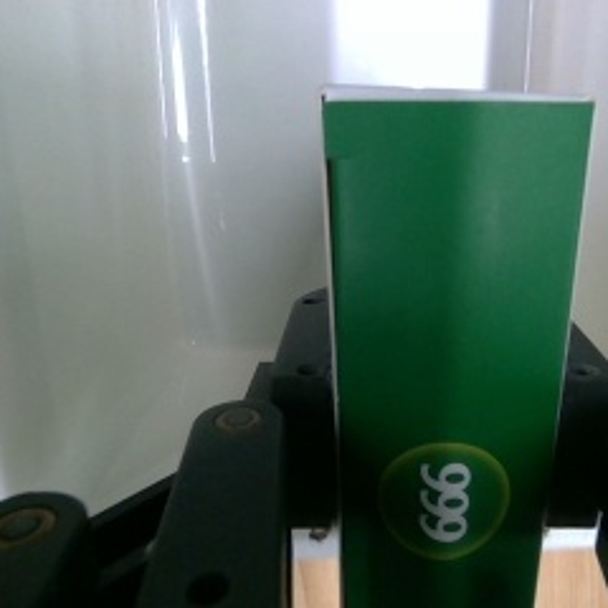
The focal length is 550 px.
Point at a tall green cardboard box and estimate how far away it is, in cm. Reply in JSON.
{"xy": [457, 165], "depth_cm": 6.2}
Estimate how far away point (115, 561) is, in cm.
6.8
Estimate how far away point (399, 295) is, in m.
0.067
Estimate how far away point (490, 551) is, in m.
0.078
